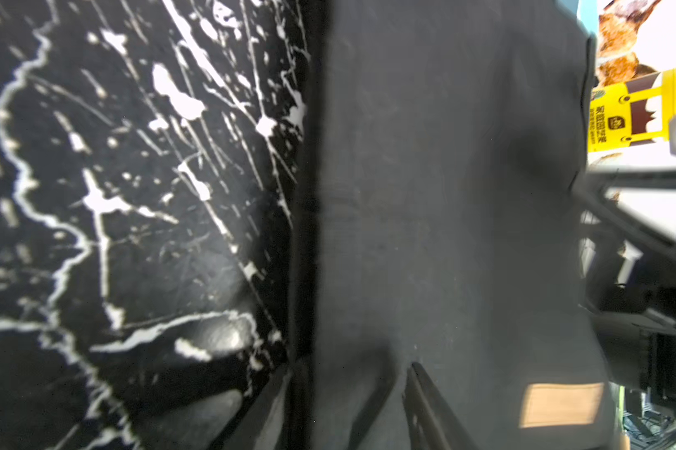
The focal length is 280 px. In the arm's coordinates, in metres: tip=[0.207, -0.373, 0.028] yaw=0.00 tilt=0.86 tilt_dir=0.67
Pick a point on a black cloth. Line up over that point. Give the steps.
Black cloth: at (448, 116)
Spot straight below the gripper: (330, 364)
Error right in the picture ≈ 0.051 m
Error up in the picture ≈ 0.095 m
Picture right, in the arm's axes = (cos(yaw), sin(yaw)) = (cos(0.00), sin(0.00)) = (1.000, 0.000)
Picture up, in the arm's axes = (-sin(yaw), cos(yaw)) = (0.000, 1.000)
Move = error right × picture right + error up × picture up = 0.051 × (1.000, 0.000) + 0.095 × (0.000, 1.000) = (0.051, 0.095) m
Goal = tip + move = (0.207, -0.373) + (0.051, 0.095) = (0.258, -0.278) m
Distance to move = √(0.051² + 0.095²) = 0.108 m
Lined up before the move (within 0.02 m)? 0.108 ≥ 0.02, so no
